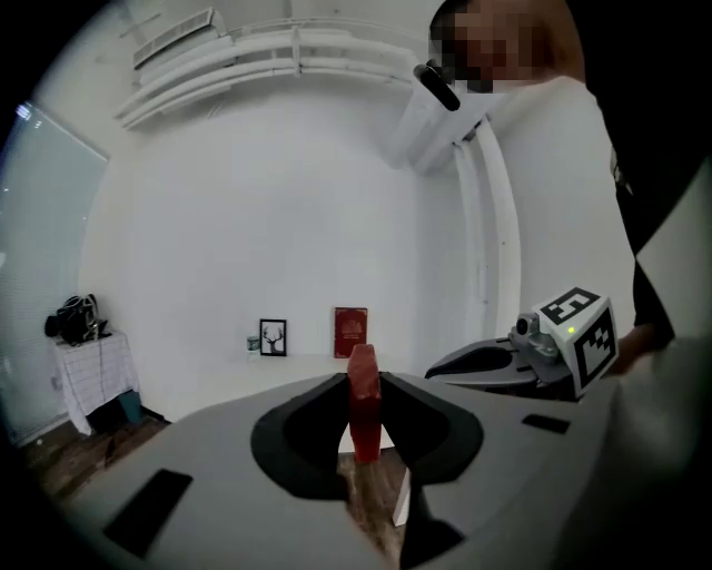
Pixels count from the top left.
Prompt: Work out how far the spot at pixel (412, 233) is from the camera's viewpoint.
Response: 101.0 centimetres

Prompt: Do you see a red book anywhere? Yes or no?
Response: Yes

